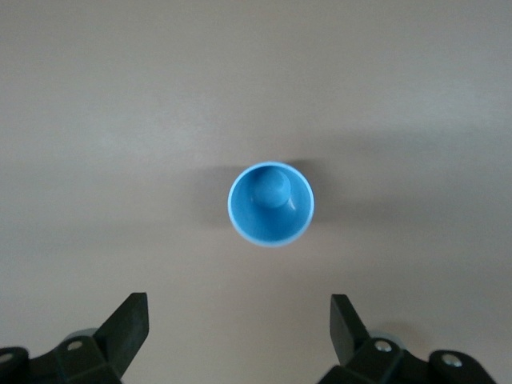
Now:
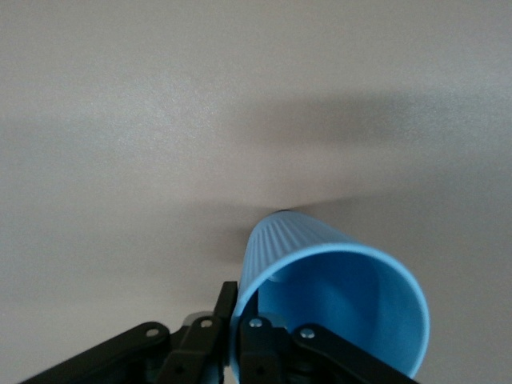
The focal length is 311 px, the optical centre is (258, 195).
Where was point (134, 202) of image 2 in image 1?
[185, 166]
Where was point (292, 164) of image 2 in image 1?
[272, 143]
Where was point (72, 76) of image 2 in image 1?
[155, 99]
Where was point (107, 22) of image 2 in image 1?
[175, 72]
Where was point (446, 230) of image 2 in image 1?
[358, 178]
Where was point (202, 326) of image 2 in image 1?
on the gripper
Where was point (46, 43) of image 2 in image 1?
[143, 83]
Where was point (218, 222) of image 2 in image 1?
[232, 177]
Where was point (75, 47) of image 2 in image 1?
[158, 85]
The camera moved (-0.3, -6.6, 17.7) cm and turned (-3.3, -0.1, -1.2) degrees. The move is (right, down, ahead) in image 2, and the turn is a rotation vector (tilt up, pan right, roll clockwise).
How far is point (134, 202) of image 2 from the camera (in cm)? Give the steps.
Match in image 1: (185, 166)
Lens distortion: small
Corrected for the turn = (185, 166) rotated by (3.3, 0.1, 1.2) degrees = (186, 146)
Parallax in y = 146 - 202 = -56 px
Pixels from centre = 146 - 195 = -49 px
Depth = (focal length * move down - pixels from centre * move ahead) / parallax = (311 * (-6.6) - (-49) * 17.7) / (-56) = (-2052.6 - (-867.3)) / (-56) = -1185.3 / (-56) = 21.2 cm
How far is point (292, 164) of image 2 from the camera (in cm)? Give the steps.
Match in image 1: (272, 143)
Lens distortion: small
Corrected for the turn = (272, 143) rotated by (3.3, 0.1, 1.2) degrees = (274, 125)
Parallax in y = 125 - 164 = -39 px
Pixels from centre = 125 - 195 = -70 px
Depth = (focal length * move down - pixels from centre * move ahead) / parallax = (311 * (-6.6) - (-70) * 17.7) / (-39) = (-2052.6 - (-1239)) / (-39) = -813.6 / (-39) = 20.9 cm
